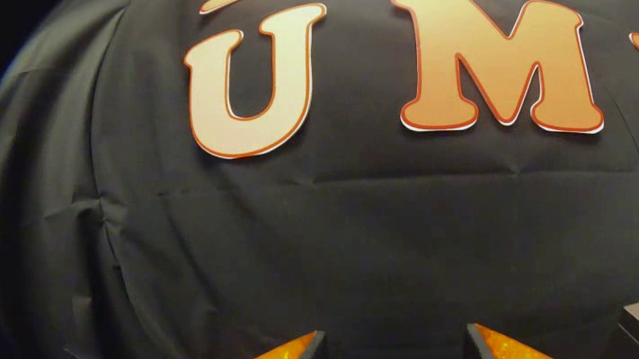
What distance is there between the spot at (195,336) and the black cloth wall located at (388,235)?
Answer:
About 63.0 centimeters apart.
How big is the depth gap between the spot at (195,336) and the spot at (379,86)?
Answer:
18.1 centimeters, approximately.
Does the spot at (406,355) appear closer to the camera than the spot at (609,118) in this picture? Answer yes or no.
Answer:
No.
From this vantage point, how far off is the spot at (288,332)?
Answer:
I'd say 55.6 centimeters.
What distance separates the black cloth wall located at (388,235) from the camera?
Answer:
46.8 centimeters from the camera.
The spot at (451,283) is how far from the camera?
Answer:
The spot at (451,283) sits about 43.8 centimeters away.
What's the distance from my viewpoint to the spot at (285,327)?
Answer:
55.7 centimeters from the camera.
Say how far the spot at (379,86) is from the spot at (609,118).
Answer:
Looks like 44.5 centimeters.
